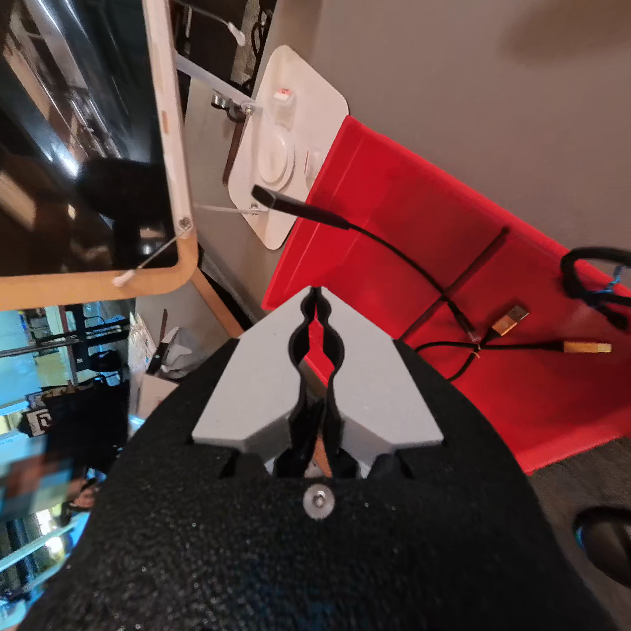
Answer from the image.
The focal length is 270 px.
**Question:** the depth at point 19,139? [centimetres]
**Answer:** 21.7 centimetres, roughly.

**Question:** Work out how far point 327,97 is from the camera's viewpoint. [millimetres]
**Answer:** 320 millimetres, roughly.

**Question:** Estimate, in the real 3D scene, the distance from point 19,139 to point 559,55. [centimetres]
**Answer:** About 42.4 centimetres apart.

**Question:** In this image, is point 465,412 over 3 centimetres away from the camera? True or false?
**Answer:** true

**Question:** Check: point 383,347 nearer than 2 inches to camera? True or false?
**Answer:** false

